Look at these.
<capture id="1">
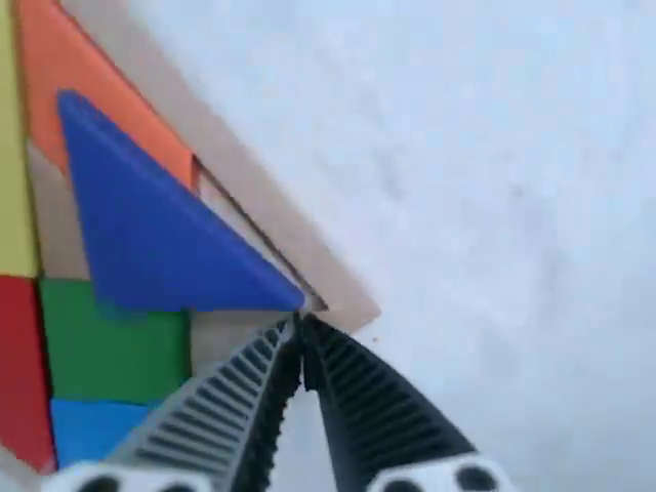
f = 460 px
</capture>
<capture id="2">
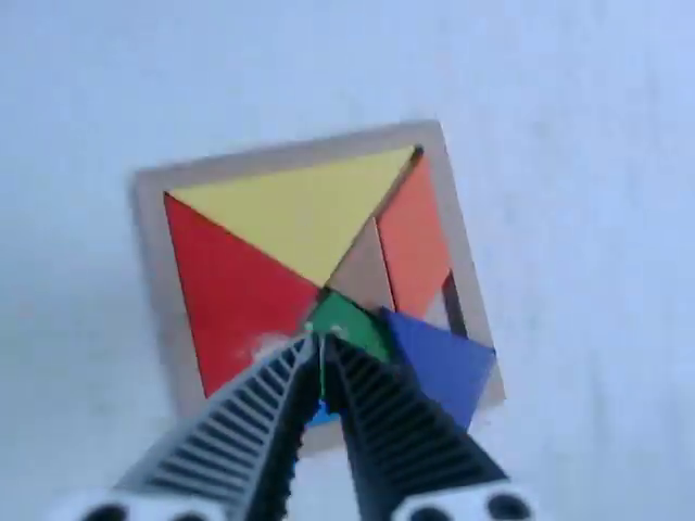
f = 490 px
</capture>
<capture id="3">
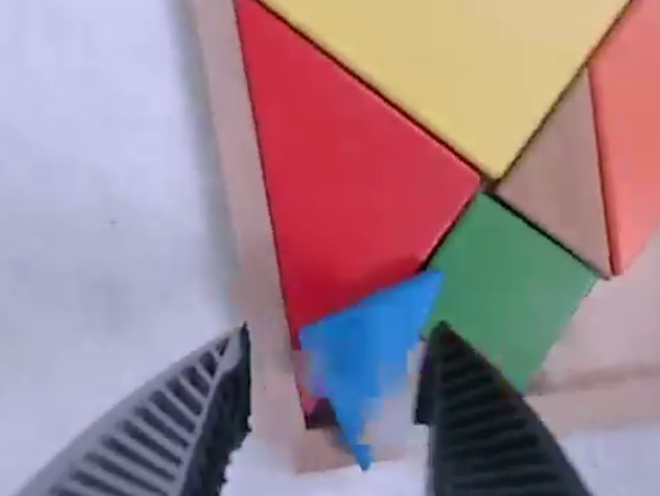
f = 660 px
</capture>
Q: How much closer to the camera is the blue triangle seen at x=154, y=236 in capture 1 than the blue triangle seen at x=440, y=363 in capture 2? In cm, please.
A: 7.6 centimetres.
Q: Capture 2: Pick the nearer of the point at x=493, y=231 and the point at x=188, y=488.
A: The point at x=188, y=488.
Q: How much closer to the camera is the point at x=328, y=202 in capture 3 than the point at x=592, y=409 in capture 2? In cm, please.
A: 5.6 centimetres.
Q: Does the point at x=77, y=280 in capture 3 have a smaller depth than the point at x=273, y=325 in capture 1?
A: Nope.
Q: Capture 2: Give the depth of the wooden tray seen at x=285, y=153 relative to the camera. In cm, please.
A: Roughly 19.3 centimetres.
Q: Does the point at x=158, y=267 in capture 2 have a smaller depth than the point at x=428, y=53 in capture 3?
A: Nope.
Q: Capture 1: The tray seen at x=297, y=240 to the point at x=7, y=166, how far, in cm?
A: Roughly 6.8 centimetres.
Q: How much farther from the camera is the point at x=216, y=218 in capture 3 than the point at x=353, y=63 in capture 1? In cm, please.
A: 5.0 centimetres.
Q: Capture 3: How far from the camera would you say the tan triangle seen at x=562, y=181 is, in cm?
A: Roughly 15.4 centimetres.
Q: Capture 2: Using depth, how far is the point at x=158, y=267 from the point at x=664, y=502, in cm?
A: Roughly 22.9 centimetres.
